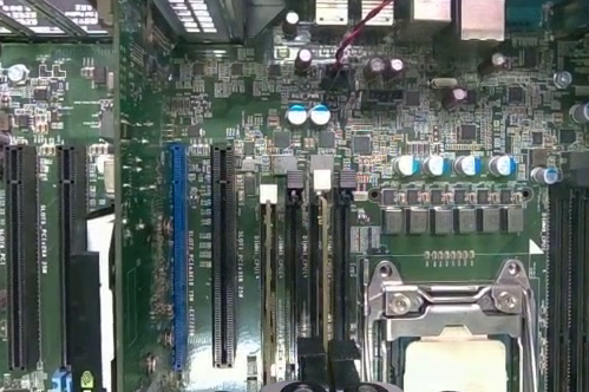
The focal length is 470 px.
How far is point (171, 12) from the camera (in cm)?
15.7
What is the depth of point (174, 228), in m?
0.185
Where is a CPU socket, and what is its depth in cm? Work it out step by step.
Position in the image: (447, 355)
Edge pixels: (364, 342), (537, 340)
Size in pixels = √((537 - 364)² + (342 - 340)²) = 173 px
True size ≈ 7.4 cm
Depth = focal length × true size / size in pixels = 470 × 7.4 / 173 = 20.1 cm
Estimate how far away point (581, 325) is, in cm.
19.8
